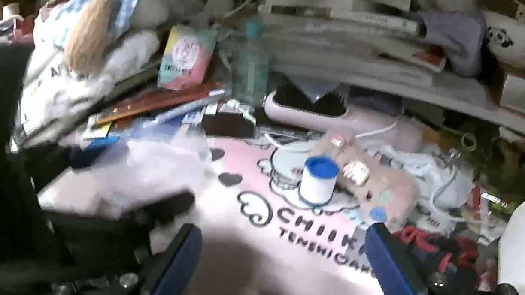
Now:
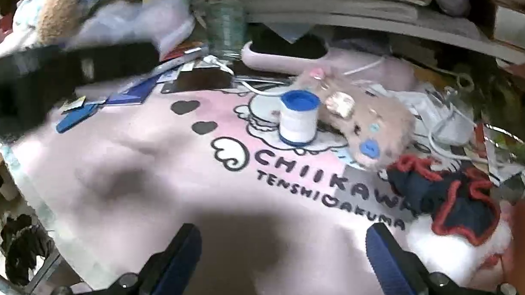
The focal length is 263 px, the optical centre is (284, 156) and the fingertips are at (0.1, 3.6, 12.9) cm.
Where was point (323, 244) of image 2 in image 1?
out of view
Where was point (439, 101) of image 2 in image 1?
[443, 164]
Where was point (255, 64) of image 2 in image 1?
[277, 116]
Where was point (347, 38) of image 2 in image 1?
[364, 95]
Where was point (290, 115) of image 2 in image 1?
[312, 179]
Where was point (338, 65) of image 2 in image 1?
[355, 126]
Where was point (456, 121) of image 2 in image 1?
[456, 182]
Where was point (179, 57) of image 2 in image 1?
[203, 98]
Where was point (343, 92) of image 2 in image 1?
[359, 161]
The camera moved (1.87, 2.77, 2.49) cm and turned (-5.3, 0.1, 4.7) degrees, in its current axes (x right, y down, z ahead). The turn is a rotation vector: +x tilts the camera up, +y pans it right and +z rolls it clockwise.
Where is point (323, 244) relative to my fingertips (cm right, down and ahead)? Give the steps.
In image 1: out of view, so can't triangulate
Depth by eye ≈ 14.4 cm
Right of the camera ≈ 2.2 cm
Down from the camera ≈ 5.0 cm
From the fingertips = (right, down, depth) - fingertips = (2.2, 5.0, 14.4) - (0.1, 3.6, 12.9) = (2.1, 1.4, 1.5) cm
Between the fingers? maybe
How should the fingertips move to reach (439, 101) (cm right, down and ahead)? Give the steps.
In image 1: (443, 164)
Lens distortion: too large to triangulate
Depth by eye ≈ 24.5 cm
Right of the camera ≈ 16.8 cm
Down from the camera ≈ -5.9 cm
From the fingertips = (right, down, depth) - fingertips = (16.8, -5.9, 24.5) - (0.1, 3.6, 12.9) = (16.7, -9.5, 11.6) cm
Between the fingers? no
